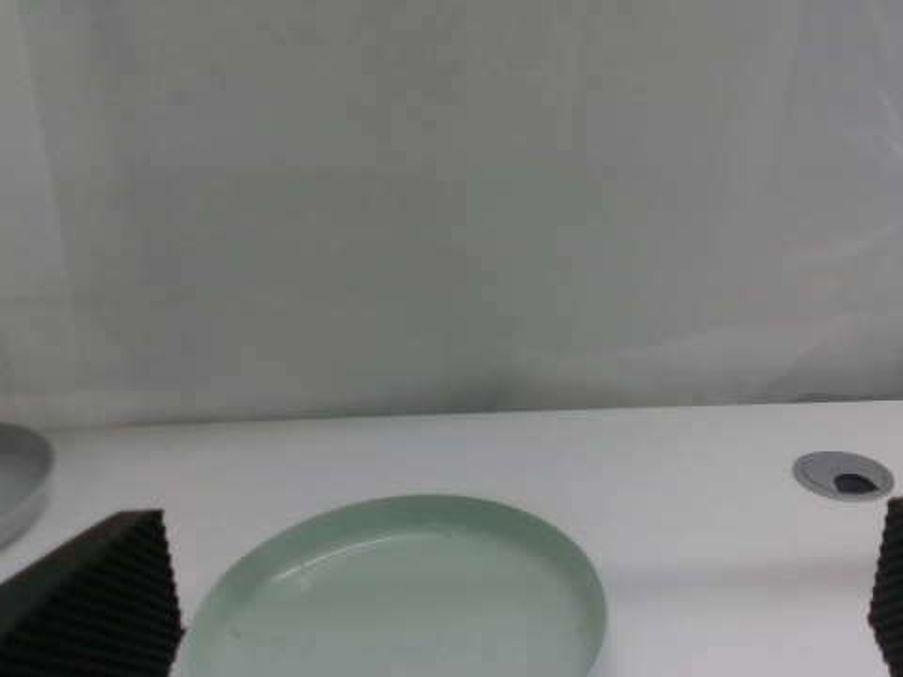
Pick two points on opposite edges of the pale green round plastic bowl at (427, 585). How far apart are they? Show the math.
True size ≈ 18.4 cm
Edges: (215, 585), (601, 585)
Size in pixels = 601 - 215 = 386 px
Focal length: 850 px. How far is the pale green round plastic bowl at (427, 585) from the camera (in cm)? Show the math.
Depth = focal length · true size / size in pixels = 850 · 18.4 / 386 = 40.5 cm
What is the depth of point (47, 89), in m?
0.526
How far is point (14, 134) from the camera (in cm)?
53.5
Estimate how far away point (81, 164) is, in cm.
54.4
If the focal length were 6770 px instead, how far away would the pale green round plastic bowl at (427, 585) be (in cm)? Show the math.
Depth = focal length · true size / size in pixels = 6770 · 18.4 / 386 = 322.7 cm
